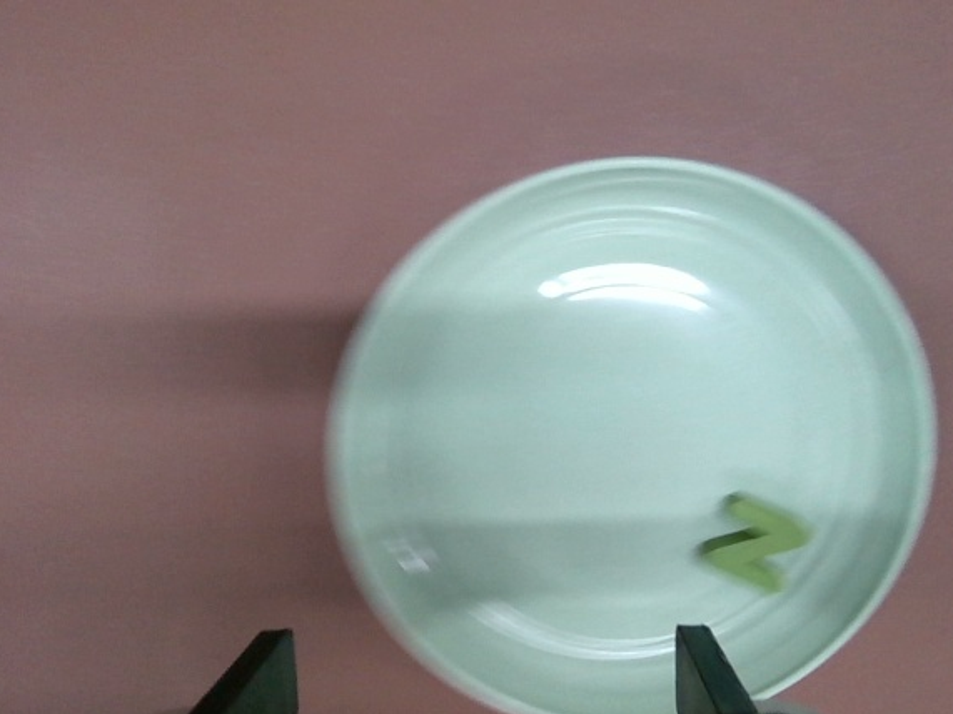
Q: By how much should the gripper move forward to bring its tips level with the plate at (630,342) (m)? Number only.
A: 0.070
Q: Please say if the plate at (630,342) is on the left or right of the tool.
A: right
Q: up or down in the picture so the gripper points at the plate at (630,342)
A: up
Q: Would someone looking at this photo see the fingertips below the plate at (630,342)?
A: yes
